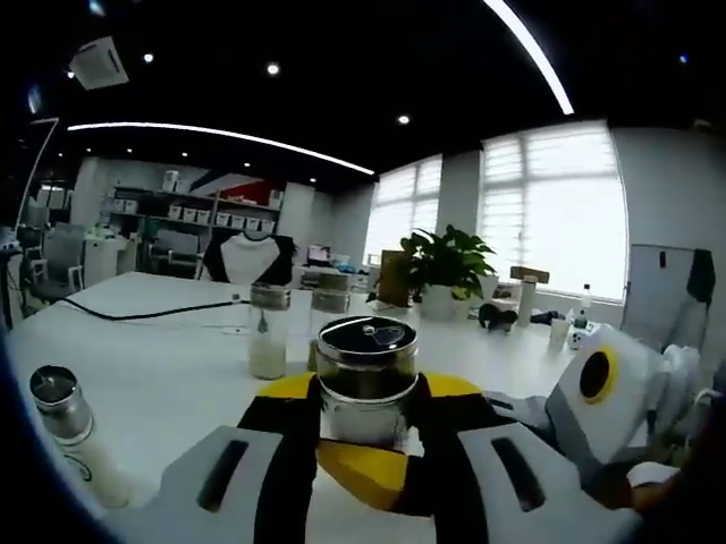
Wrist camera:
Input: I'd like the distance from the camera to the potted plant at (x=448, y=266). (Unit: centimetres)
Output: 85.6 centimetres
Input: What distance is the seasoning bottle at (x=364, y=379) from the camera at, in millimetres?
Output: 87 millimetres
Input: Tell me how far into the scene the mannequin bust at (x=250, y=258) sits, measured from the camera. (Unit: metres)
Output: 1.059 metres
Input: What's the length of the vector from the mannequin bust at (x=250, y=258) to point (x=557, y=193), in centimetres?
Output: 256.9 centimetres
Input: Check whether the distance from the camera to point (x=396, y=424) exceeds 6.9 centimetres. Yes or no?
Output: yes
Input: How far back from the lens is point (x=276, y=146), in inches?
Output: 155.2 inches
